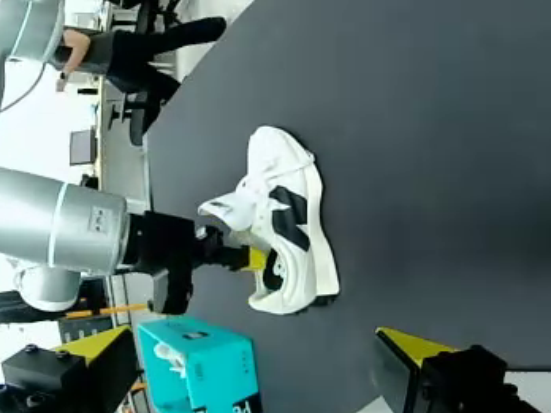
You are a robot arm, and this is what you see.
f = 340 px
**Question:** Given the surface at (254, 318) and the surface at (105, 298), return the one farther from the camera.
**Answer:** The surface at (105, 298)

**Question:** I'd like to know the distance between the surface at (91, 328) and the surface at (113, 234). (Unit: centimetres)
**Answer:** 281.3 cm

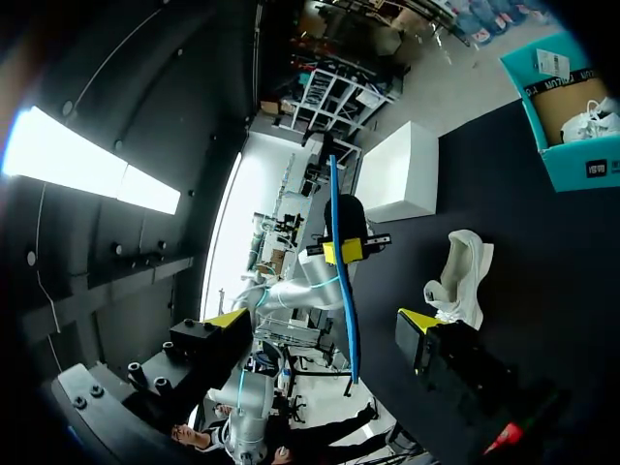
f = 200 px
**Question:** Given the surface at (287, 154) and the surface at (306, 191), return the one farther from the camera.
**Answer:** The surface at (287, 154)

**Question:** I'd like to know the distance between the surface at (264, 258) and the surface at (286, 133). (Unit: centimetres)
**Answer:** 320.2 cm

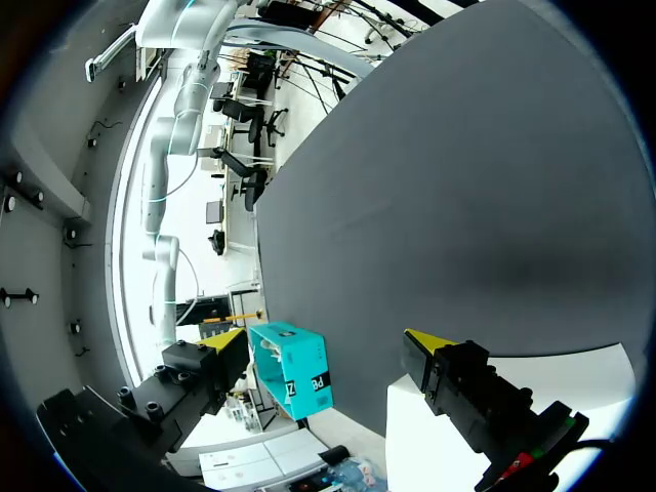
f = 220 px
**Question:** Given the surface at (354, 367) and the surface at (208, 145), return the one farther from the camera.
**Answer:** The surface at (208, 145)

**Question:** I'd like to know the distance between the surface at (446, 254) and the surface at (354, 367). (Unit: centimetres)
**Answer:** 40.5 cm

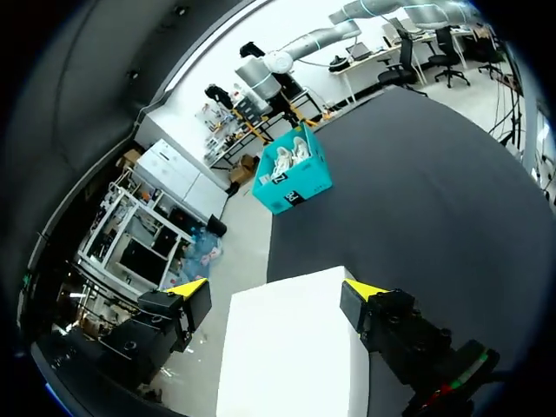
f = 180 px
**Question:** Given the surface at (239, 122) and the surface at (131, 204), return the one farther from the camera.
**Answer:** The surface at (239, 122)

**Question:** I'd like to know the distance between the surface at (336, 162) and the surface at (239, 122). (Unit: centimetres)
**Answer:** 274.3 cm

